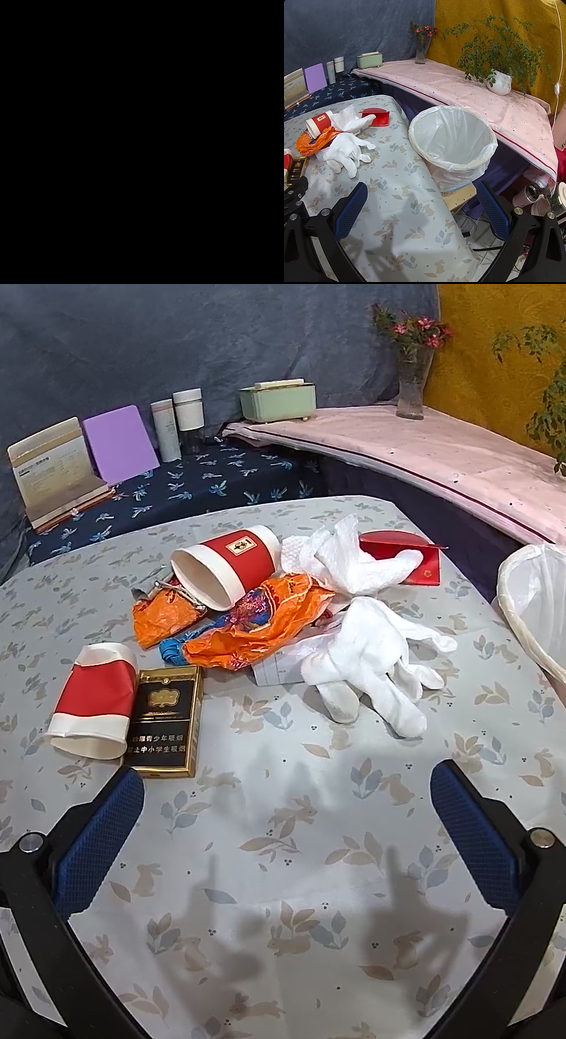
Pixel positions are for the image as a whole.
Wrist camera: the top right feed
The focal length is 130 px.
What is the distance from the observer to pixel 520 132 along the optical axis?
0.390 meters

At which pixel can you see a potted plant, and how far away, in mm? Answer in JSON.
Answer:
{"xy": [497, 80], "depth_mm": 618}

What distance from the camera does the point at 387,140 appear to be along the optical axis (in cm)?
34.1

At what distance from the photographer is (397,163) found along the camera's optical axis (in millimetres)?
291

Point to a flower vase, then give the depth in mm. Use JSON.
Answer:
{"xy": [422, 52], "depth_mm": 1044}

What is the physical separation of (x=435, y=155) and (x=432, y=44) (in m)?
1.107

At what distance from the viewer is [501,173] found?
0.604 m

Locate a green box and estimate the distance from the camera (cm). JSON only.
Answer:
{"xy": [369, 59], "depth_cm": 82.3}

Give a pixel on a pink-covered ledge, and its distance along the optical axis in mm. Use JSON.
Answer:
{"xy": [443, 86], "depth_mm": 615}

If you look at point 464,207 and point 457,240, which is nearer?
point 457,240

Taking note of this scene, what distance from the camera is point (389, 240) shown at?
0.167 m

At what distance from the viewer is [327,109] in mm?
459

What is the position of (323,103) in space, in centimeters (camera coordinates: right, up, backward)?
(-57.7, 22.4, -58.7)

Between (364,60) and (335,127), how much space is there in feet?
2.637

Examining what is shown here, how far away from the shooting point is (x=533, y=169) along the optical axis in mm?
411

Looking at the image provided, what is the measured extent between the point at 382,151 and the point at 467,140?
1.043 feet

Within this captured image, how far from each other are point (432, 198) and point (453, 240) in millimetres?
90

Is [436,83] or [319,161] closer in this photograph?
[319,161]

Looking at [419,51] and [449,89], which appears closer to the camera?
[449,89]

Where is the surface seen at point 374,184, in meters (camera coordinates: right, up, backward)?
(-0.100, -0.087, -0.245)

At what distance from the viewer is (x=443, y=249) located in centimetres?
16.4
